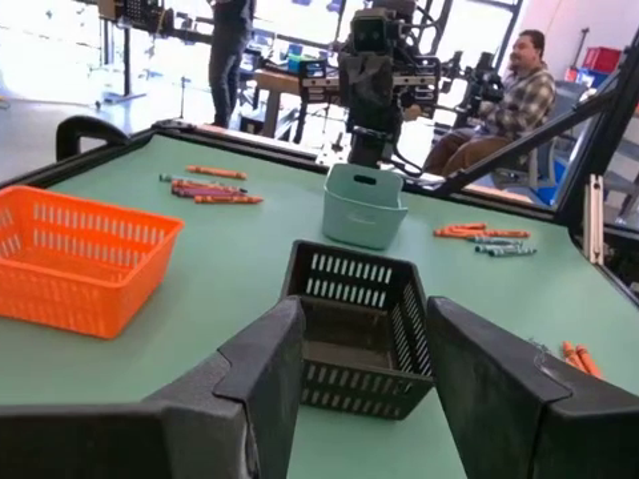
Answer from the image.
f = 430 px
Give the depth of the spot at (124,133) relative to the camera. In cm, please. That's 64cm.
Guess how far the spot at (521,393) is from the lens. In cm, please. Roughly 6cm.
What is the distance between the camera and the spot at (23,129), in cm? 291cm from the camera.
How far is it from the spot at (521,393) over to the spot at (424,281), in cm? Approximately 43cm.
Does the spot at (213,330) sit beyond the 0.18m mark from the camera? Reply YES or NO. YES
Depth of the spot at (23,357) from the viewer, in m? Its depth is about 0.28m.
